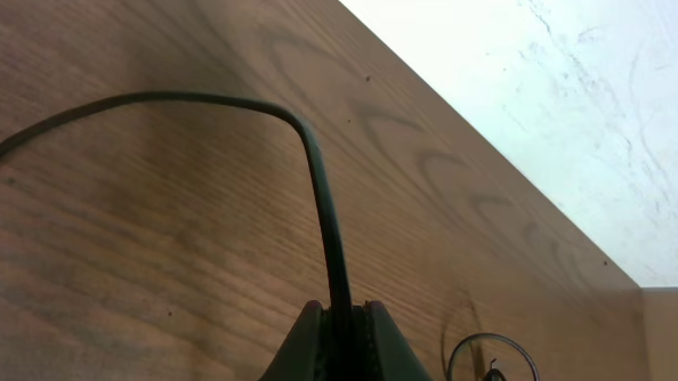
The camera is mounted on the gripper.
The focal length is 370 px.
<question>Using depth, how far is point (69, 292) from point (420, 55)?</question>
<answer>The direct distance between point (69, 292) and point (420, 55) works out to 15.0 in.</answer>
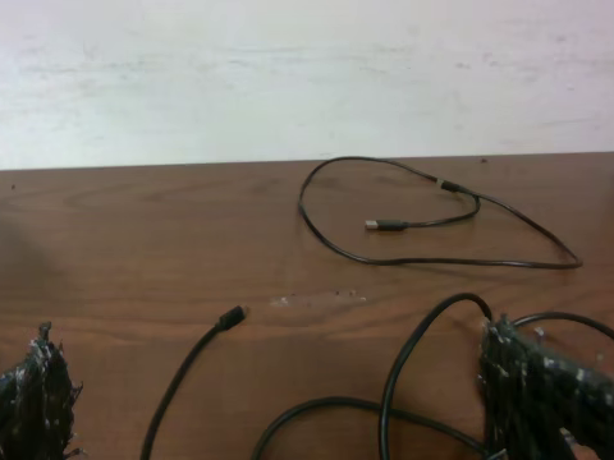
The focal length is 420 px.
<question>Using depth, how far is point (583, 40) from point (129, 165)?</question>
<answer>The direct distance between point (583, 40) and point (129, 165) works out to 25.1 in.</answer>
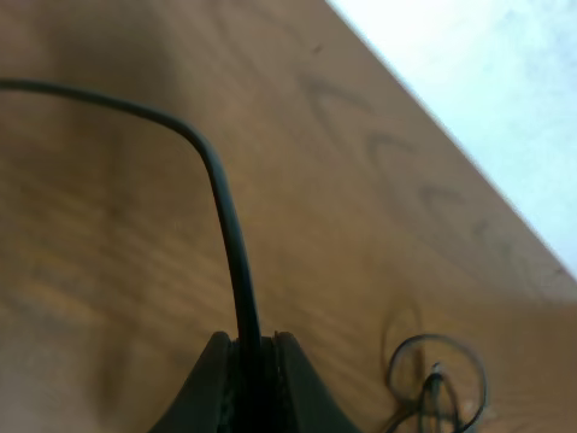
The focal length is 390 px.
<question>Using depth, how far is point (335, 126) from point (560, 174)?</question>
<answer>The direct distance between point (335, 126) and point (560, 174) works out to 14.3 in.</answer>
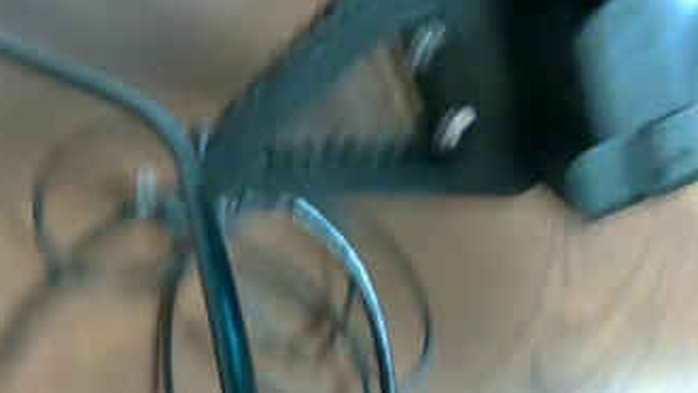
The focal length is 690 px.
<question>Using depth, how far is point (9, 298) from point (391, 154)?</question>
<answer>The direct distance between point (9, 298) and point (391, 154) works out to 8.3 in.</answer>
